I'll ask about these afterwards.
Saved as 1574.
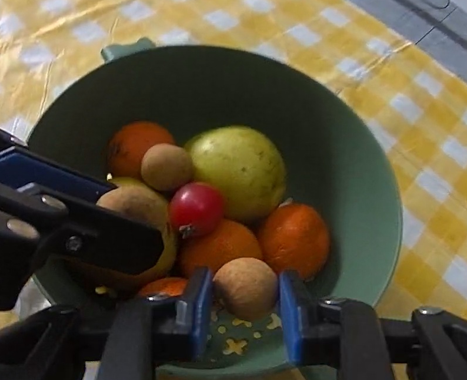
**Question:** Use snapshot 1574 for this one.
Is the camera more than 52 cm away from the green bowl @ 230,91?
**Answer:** no

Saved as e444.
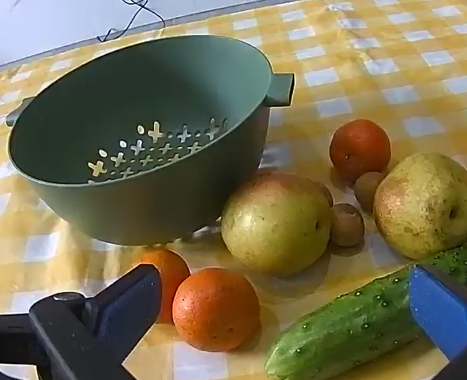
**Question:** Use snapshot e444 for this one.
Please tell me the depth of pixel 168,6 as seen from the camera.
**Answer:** 175.6 cm

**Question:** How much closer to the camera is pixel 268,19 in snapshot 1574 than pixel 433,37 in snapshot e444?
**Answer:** 7.2 cm

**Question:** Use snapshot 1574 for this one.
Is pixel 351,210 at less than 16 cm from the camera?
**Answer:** no

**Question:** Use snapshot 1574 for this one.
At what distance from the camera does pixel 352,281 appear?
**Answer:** 22.9 cm

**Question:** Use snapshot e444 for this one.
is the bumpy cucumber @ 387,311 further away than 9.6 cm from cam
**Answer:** yes

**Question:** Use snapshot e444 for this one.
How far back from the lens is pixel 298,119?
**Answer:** 42.6 cm

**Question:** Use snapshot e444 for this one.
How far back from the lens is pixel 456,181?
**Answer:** 25.2 cm

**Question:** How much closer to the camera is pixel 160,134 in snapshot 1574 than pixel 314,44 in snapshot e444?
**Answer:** 26.7 cm

